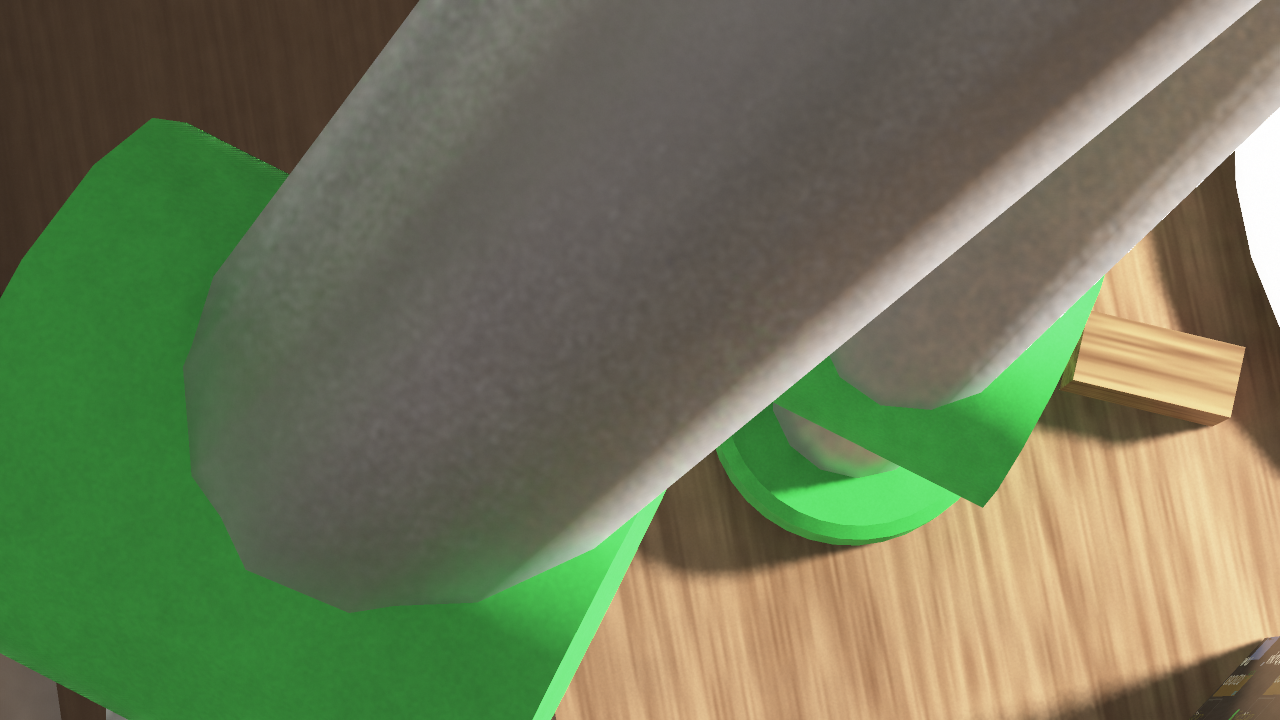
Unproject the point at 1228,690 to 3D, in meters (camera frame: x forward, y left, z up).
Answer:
(0.784, -0.181, -0.102)

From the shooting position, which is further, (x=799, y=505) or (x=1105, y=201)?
(x=799, y=505)

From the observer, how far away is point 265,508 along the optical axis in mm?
273

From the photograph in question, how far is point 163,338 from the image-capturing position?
0.929 ft

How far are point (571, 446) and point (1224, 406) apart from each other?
57.5 cm

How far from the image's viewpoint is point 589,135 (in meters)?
0.213

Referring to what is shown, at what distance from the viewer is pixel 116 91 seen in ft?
4.994

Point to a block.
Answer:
[1154, 369]

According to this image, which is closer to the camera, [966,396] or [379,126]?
[379,126]

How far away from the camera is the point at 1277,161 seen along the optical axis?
80.8 cm

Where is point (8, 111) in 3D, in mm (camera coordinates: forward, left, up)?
(1520, 376, 148)

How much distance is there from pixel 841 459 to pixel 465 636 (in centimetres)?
46.6

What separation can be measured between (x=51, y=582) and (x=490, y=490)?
0.063 meters

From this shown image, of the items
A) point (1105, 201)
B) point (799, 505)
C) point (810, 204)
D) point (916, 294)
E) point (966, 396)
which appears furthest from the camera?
point (799, 505)

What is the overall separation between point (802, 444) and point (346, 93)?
0.819 m

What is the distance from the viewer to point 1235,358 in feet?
2.596

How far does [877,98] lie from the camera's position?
0.196 m

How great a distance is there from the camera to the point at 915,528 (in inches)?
30.97
